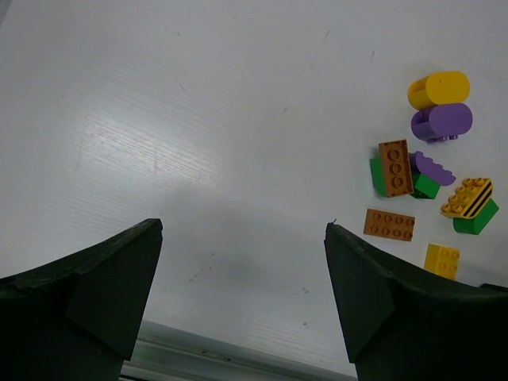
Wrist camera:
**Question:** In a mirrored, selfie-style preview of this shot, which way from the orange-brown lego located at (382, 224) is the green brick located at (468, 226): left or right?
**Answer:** left

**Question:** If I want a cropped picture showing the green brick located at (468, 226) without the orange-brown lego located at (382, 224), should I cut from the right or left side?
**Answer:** left

